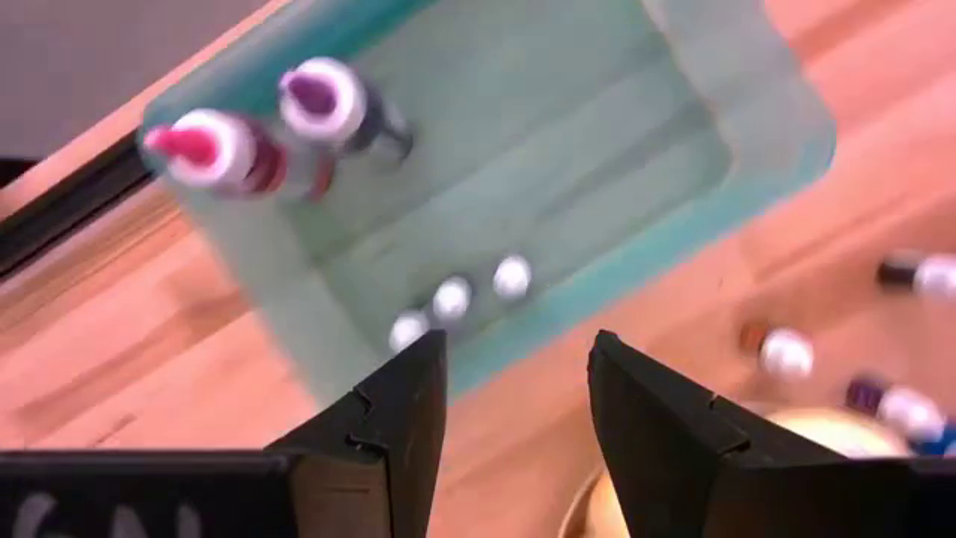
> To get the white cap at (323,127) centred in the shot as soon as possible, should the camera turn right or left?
left
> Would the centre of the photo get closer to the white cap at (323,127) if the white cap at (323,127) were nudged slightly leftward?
no
